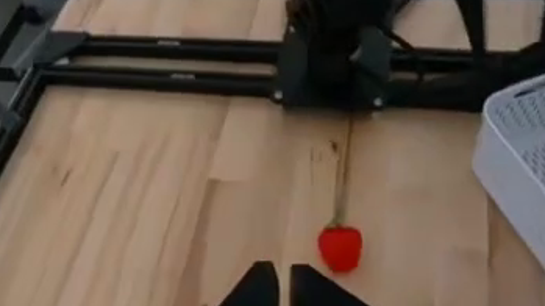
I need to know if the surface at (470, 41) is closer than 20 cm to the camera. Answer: No.
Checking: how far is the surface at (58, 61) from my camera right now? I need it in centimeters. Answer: 66.1 cm.
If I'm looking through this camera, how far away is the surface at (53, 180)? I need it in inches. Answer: 22.2 in.
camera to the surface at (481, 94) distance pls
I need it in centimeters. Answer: 55.1 cm.
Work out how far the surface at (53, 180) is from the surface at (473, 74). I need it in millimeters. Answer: 472 mm.
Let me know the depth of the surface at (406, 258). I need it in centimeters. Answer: 47.6 cm.
